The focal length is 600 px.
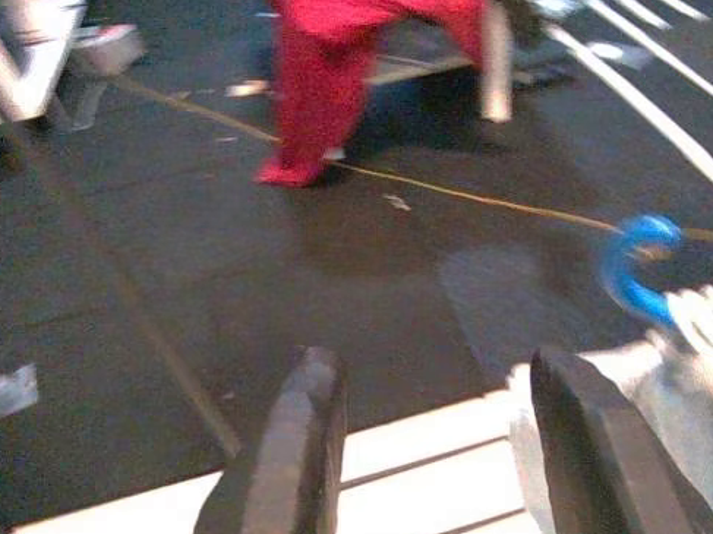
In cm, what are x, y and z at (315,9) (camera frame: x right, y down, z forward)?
(-7.6, -49.1, 117.3)

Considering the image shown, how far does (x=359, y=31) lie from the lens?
1.155 metres

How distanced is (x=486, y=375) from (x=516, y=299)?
0.181 m

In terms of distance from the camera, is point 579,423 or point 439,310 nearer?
point 579,423

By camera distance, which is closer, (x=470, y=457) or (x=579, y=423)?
(x=579, y=423)

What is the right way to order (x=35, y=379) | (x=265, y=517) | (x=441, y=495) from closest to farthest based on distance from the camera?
(x=265, y=517), (x=441, y=495), (x=35, y=379)

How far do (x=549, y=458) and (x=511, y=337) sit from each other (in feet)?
3.264

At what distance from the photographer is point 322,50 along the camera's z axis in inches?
46.47

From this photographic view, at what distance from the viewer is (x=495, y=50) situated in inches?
51.23

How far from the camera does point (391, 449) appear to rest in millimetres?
936

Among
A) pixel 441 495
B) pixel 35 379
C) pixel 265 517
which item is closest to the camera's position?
pixel 265 517

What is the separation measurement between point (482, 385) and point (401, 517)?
0.263m

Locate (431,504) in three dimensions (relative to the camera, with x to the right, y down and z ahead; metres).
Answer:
(0.111, 0.354, 0.862)

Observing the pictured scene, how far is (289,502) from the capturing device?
6.5 centimetres

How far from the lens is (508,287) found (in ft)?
3.724

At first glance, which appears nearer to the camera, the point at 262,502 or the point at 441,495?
the point at 262,502

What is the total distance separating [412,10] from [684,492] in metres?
1.223

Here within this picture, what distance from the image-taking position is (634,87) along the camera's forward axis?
155.5 cm

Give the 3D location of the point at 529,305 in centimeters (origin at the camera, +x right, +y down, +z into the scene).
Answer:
(32.5, 7.3, 109.9)

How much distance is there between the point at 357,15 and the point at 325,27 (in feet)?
0.213

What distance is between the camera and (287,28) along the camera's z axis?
1.228 meters

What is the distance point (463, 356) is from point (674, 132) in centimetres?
83.1

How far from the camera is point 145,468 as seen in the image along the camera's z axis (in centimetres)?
99.1
